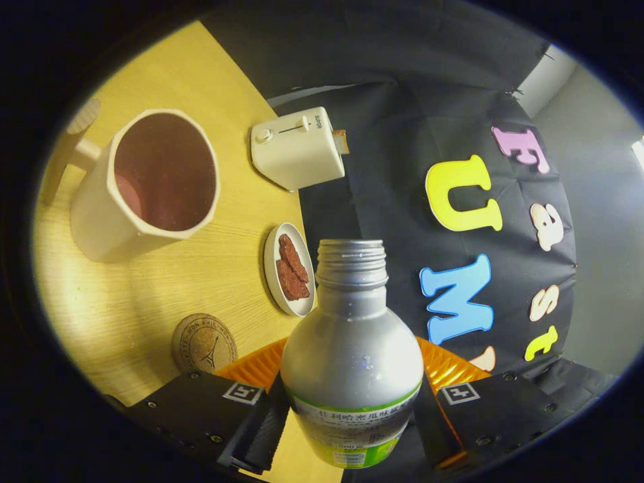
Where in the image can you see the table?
[196, 88]

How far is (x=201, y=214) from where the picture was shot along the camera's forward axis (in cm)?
12.3

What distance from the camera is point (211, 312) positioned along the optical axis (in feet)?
0.71

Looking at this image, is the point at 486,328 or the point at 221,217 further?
the point at 486,328

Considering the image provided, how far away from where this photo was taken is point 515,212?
60.8cm

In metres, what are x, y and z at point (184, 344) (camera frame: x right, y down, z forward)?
(-0.135, 0.107, 0.154)

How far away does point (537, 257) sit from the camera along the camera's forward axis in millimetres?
581

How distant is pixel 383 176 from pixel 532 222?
0.68 metres

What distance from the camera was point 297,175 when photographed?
44.8 centimetres

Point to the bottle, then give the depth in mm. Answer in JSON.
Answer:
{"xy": [352, 362], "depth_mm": 71}

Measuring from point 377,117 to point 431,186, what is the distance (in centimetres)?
37.7

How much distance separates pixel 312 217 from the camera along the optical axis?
716 mm

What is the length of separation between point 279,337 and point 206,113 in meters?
0.46

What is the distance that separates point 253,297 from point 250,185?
24.3 centimetres

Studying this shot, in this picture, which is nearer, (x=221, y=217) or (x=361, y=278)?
(x=361, y=278)

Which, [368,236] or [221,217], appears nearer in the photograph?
[221,217]

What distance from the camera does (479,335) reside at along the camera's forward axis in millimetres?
612

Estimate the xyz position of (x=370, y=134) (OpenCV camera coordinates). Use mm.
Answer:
(164, -452, 702)

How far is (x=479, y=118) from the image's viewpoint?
24.87 inches
